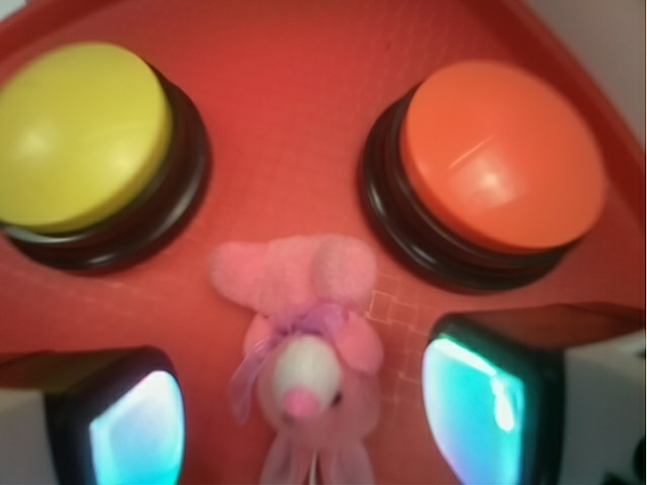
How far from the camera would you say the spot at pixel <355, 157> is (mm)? 136 mm.
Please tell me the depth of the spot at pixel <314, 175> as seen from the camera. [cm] 13.2 cm.
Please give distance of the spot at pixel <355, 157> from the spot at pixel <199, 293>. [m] 0.080 m.
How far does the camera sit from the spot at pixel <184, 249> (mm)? 122 mm.
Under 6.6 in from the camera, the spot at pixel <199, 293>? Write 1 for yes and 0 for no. 1
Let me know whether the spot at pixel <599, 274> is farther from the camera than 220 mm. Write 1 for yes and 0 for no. 0
